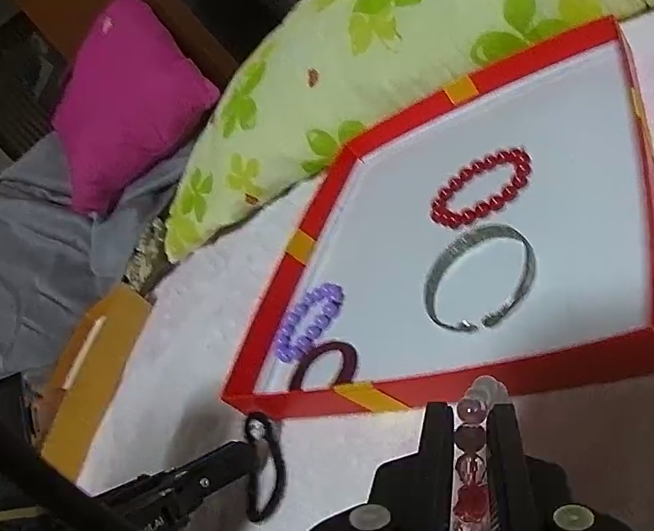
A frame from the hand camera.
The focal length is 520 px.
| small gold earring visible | no |
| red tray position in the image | 522,367 |
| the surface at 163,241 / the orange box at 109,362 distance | 8.3 inches |
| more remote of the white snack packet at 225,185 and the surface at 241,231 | no white snack packet in this image |
